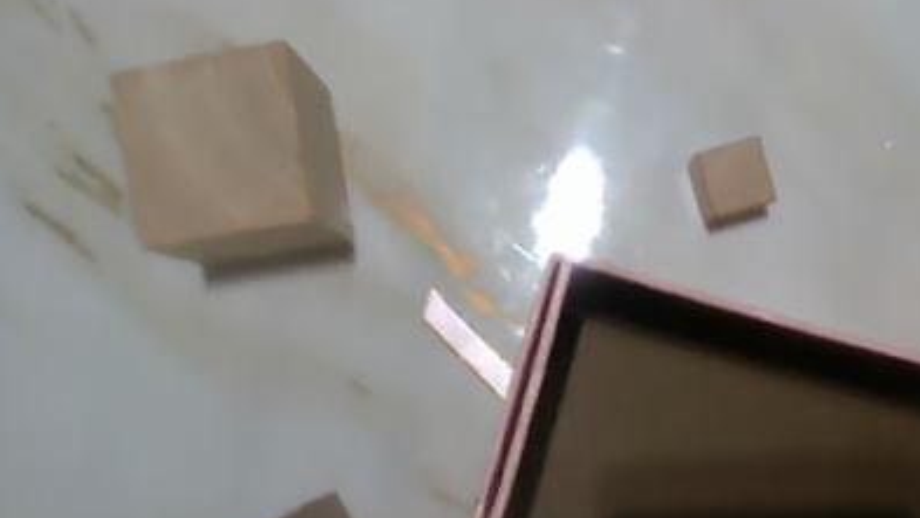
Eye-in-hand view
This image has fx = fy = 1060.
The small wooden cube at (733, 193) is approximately 0.02 meters in width.
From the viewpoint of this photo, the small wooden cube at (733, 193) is 0.31 meters away.
